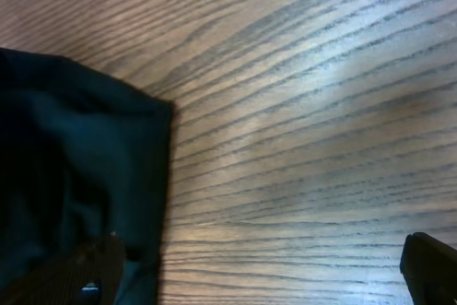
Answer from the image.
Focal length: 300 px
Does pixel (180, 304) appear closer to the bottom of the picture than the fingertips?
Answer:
Yes.
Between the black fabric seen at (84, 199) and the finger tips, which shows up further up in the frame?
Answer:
The black fabric seen at (84, 199).
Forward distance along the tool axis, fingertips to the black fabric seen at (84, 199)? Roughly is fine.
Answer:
Around 0.09 meters.
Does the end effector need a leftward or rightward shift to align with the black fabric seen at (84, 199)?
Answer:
Left.
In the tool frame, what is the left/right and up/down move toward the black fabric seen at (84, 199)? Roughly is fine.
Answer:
Left 0.12 meters and down 0.05 meters.
